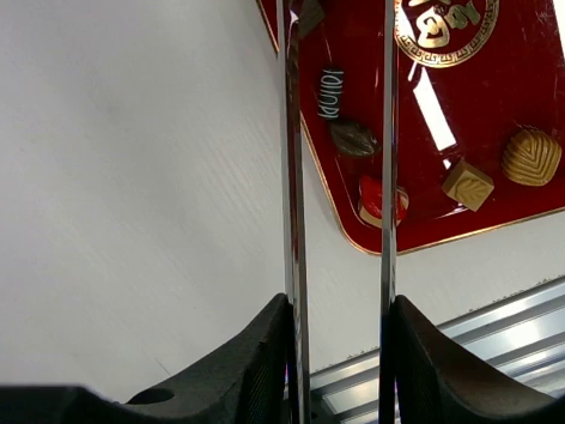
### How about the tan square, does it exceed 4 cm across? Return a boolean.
false

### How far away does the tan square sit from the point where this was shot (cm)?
Depth: 26.4 cm.

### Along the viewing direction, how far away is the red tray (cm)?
Maybe 24.5 cm.

